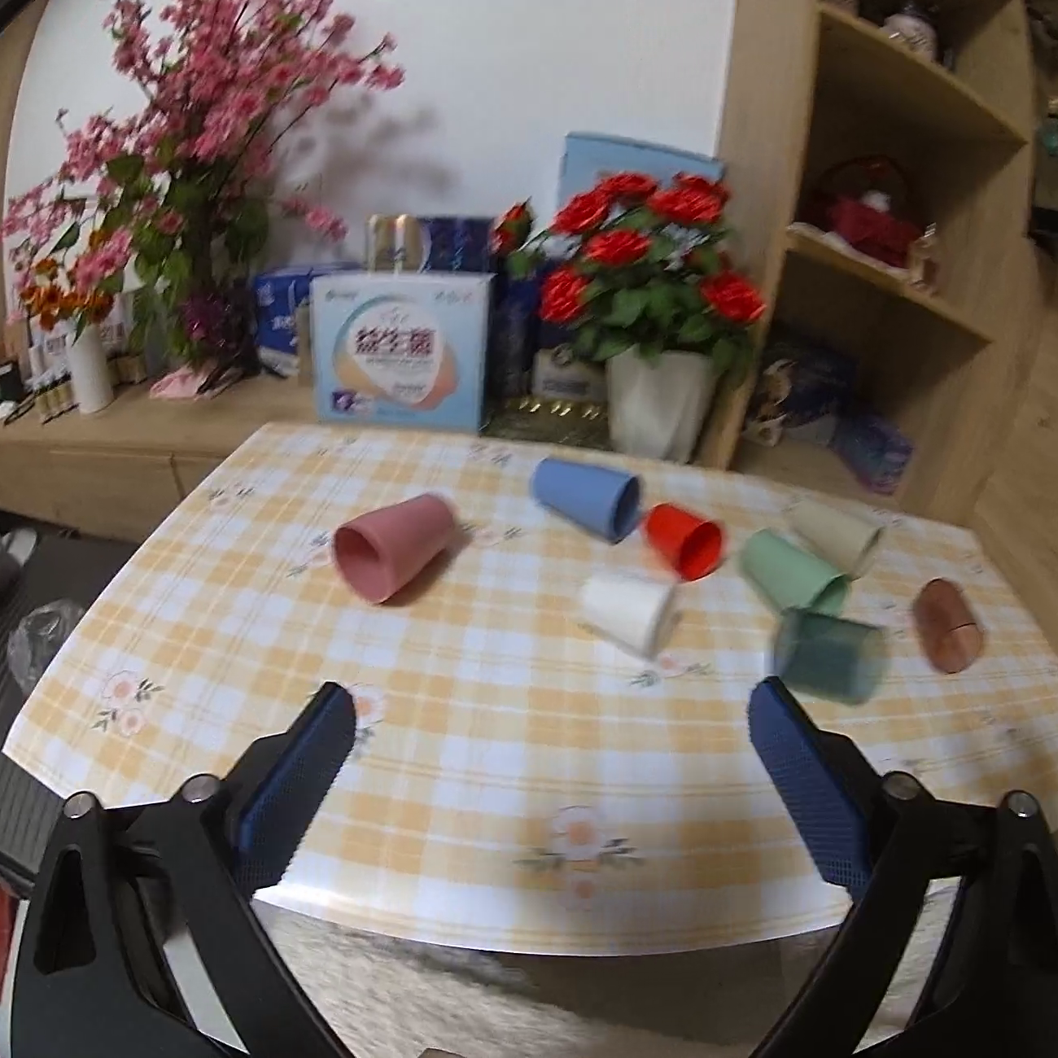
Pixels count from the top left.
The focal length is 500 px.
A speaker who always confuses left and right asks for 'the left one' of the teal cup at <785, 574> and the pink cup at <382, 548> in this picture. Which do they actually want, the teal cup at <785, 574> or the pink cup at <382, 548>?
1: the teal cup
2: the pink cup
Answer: 1
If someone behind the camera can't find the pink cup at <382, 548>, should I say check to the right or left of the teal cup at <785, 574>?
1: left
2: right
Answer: 1
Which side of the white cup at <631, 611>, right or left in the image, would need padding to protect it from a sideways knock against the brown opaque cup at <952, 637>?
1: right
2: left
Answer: 1
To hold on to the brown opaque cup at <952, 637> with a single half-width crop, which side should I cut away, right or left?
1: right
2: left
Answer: 2
